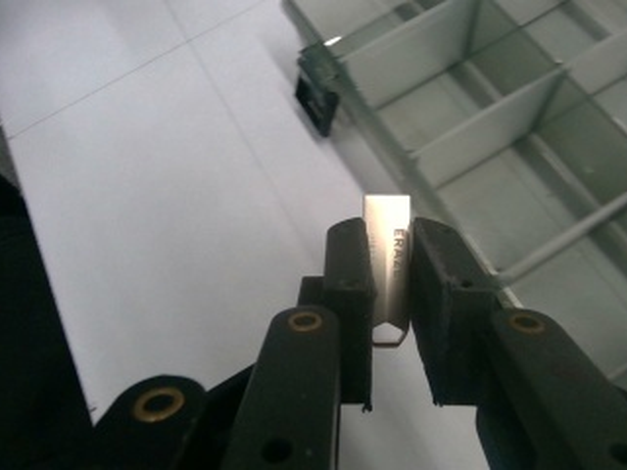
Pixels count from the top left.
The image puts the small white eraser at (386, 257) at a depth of 102 mm.
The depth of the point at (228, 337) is 176 mm.
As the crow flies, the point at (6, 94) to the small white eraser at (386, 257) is 243 mm.
